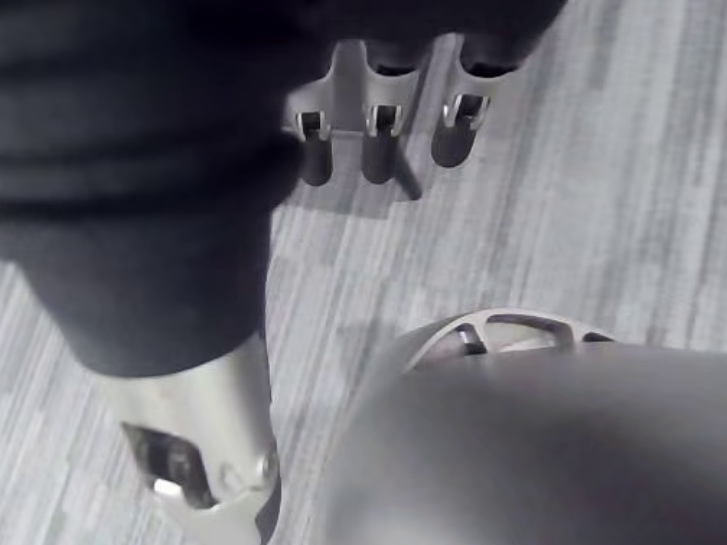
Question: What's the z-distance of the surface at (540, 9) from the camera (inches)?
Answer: ~3 inches

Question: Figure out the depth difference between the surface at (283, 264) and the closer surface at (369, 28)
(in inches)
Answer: ~29 inches

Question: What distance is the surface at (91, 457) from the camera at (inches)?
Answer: ~30 inches

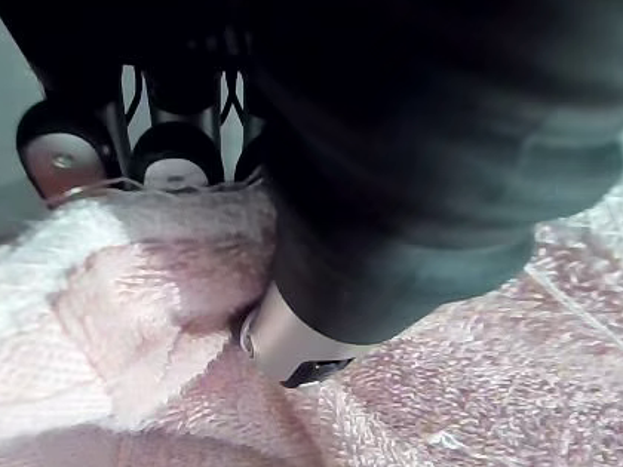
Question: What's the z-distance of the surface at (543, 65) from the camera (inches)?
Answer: ~2 inches

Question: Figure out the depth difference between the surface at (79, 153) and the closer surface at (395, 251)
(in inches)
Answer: ~2 inches

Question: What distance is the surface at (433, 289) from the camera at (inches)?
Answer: ~3 inches

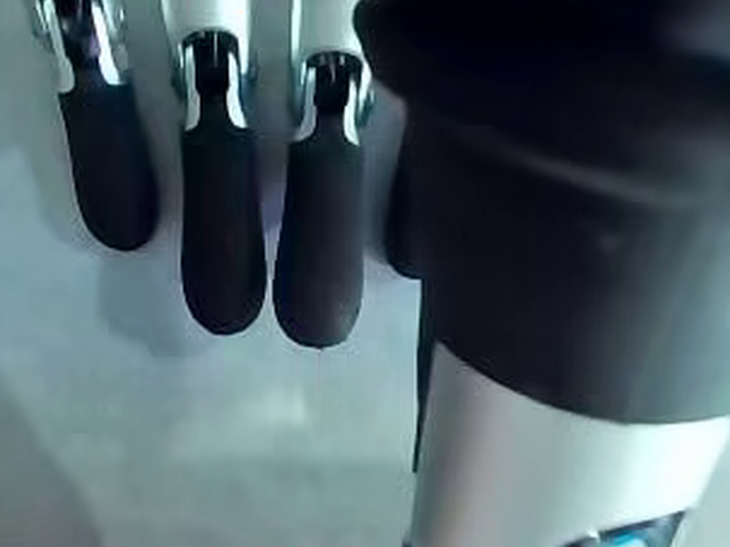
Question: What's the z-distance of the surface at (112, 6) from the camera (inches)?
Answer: ~7 inches

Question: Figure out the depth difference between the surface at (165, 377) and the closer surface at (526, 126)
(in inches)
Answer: ~3 inches

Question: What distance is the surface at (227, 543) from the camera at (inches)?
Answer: ~6 inches

